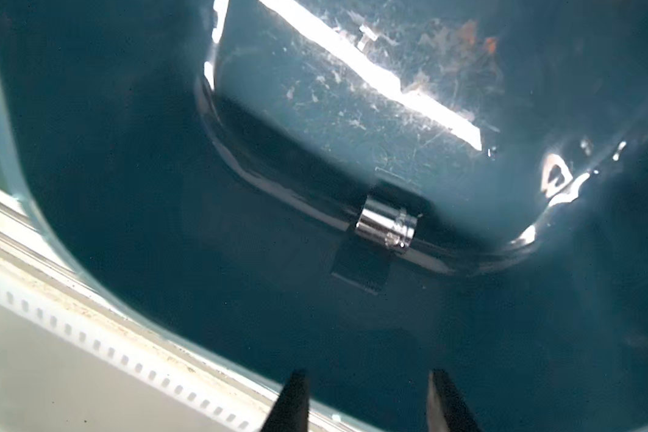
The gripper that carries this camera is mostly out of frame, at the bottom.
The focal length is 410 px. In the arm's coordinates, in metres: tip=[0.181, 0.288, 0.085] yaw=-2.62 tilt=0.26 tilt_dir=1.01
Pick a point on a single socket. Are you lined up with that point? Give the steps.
Single socket: pixel (385, 228)
Spot straight below the gripper: (400, 222)
Gap right in the picture: about -0.005 m
Gap up in the picture: about -0.002 m
Picture right, in the arm's axes = (cos(yaw), sin(yaw)) = (cos(-2.62), sin(-2.62)) = (-0.867, -0.498)
Picture up, in the arm's axes = (-sin(yaw), cos(yaw)) = (0.498, -0.867)
Move = gap right * picture right + gap up * picture up = -0.005 * (-0.867, -0.498) + (-0.002) * (0.498, -0.867) = (0.003, 0.004) m
Target = tip + move = (0.181, 0.288) + (0.003, 0.004) = (0.184, 0.292) m
Length of the move = sqrt(0.003^2 + 0.004^2) = 0.005 m
Lined up (within 0.02 m)? 0.005 < 0.02, so yes
